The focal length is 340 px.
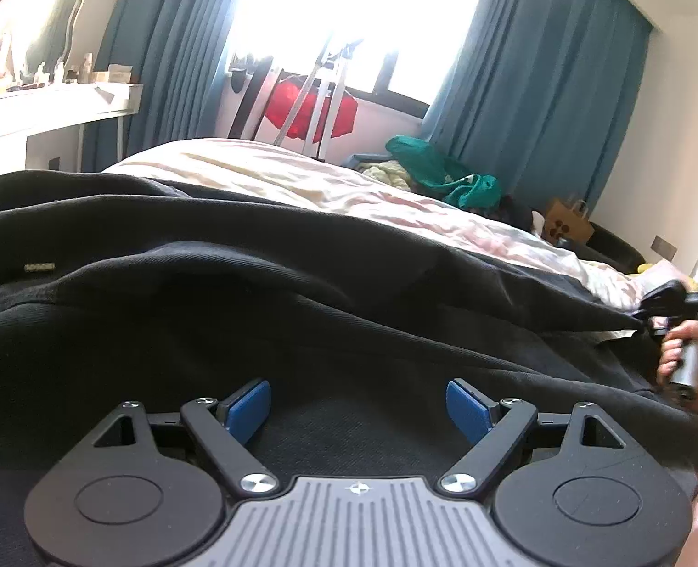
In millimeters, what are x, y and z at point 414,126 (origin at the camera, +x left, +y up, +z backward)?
(-362, 897, -1789)

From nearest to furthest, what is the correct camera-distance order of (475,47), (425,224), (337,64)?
(425,224)
(337,64)
(475,47)

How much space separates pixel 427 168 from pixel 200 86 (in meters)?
1.306

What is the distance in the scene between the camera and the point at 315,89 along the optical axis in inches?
49.67

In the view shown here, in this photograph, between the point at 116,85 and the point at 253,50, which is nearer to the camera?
the point at 116,85

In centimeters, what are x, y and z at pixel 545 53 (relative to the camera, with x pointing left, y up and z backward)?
(-110.5, 134.9, -141.5)

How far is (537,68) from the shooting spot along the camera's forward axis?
146.5 centimetres

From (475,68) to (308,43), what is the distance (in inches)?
37.35

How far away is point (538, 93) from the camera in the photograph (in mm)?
1539

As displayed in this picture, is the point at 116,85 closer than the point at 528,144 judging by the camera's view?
Yes

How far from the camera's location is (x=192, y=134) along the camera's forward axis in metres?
1.653

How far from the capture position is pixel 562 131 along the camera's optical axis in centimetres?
163.0

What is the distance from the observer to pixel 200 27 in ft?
4.525

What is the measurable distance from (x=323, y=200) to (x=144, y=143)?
5.671ft

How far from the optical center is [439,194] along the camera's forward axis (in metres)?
1.526

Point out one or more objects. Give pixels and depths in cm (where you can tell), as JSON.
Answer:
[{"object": "bed", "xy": [310, 178], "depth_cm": 60.5}, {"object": "white desk", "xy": [58, 115]}, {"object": "large black garment", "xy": [264, 312]}, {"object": "paper bag", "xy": [567, 223], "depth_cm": 161.3}]

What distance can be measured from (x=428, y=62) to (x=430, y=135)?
0.526 m

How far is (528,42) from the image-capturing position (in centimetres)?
139.8
